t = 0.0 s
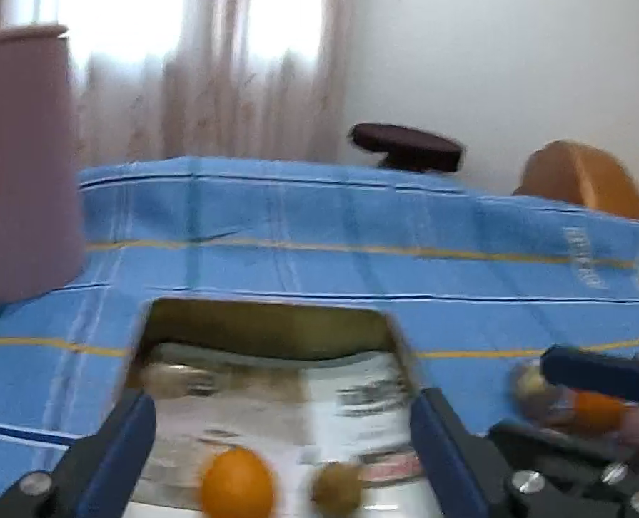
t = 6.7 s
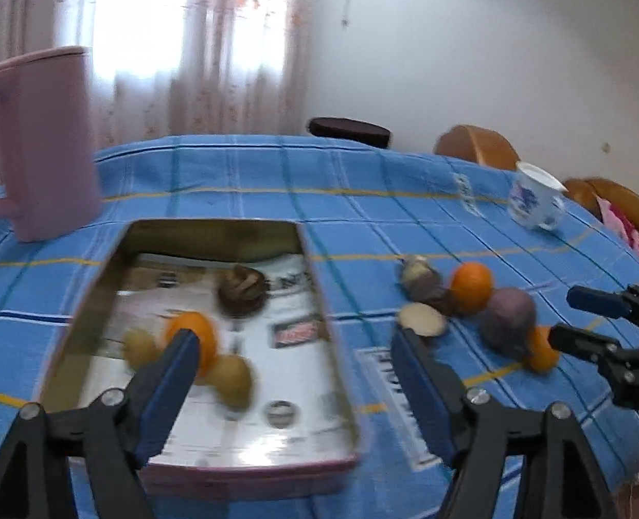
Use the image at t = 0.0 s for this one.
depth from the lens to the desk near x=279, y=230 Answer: 42.3 cm.
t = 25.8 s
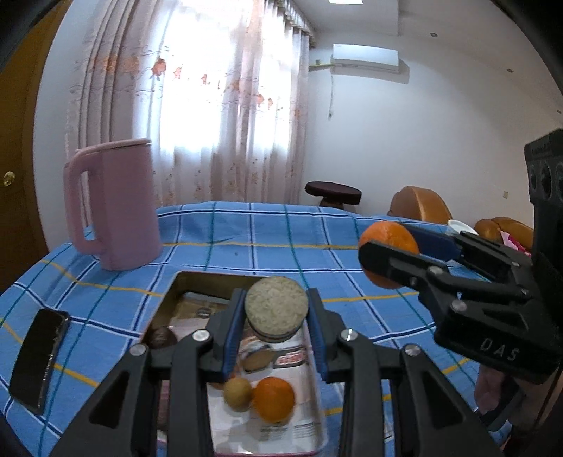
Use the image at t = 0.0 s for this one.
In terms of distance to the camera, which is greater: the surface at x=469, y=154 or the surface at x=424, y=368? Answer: The surface at x=469, y=154.
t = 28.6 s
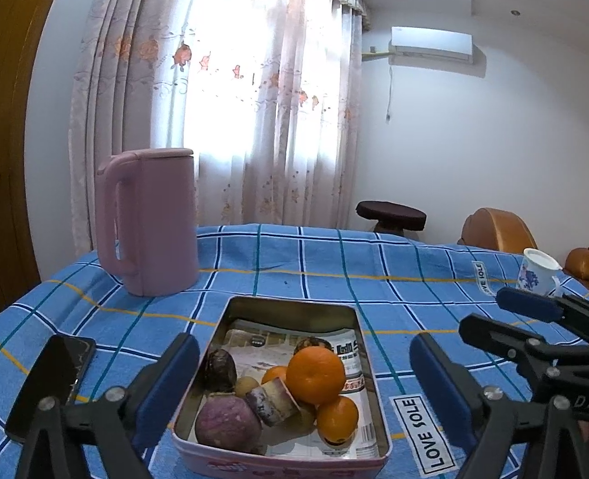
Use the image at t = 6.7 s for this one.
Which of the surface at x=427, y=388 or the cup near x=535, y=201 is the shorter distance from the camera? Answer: The surface at x=427, y=388.
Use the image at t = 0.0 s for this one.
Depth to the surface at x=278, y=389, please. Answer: 25.1 cm.
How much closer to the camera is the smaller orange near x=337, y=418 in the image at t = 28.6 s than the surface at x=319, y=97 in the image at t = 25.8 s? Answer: 200.6 cm.
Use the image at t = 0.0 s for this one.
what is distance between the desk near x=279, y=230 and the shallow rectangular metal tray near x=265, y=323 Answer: 17.6 cm.
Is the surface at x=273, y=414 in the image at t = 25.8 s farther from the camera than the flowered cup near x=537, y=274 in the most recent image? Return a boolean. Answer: False
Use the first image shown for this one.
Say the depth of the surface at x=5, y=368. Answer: 21.6 cm.
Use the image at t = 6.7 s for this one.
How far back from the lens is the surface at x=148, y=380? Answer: 7.4 cm.
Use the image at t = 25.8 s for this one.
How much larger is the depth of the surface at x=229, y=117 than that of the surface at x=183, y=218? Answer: 78.6 cm.
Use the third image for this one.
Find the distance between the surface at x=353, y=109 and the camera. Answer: 209.3 cm.
